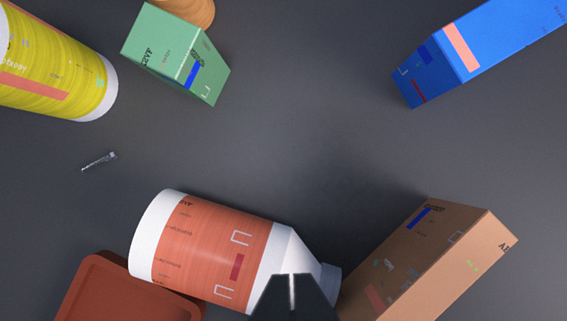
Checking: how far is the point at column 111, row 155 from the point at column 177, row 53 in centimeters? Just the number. 12.2
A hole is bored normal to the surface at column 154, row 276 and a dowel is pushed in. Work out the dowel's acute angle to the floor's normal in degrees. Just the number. 39
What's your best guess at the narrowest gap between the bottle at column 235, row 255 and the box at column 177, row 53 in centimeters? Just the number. 6.6
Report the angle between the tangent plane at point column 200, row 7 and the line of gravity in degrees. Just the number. 0
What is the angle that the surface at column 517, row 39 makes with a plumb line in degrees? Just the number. 90
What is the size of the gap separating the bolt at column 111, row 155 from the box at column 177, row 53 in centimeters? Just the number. 6.7
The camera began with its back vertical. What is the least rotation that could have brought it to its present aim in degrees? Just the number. 87
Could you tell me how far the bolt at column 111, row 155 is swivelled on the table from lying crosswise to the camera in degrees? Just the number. 26
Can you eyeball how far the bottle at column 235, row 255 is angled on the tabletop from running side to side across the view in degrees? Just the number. 17
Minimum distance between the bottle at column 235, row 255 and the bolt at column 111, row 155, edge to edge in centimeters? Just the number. 5.7
